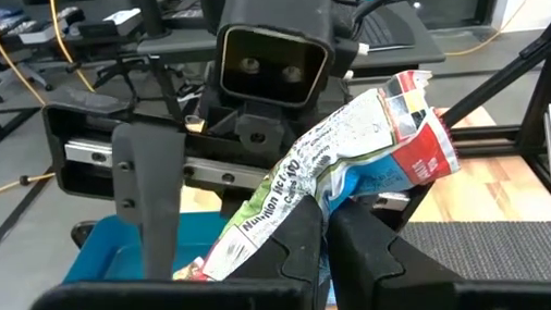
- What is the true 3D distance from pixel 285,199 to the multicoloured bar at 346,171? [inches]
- 0.8 inches.
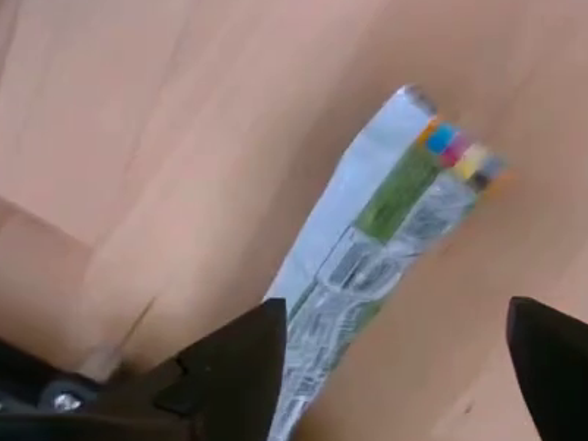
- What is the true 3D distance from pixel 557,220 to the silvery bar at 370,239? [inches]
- 2.5 inches.
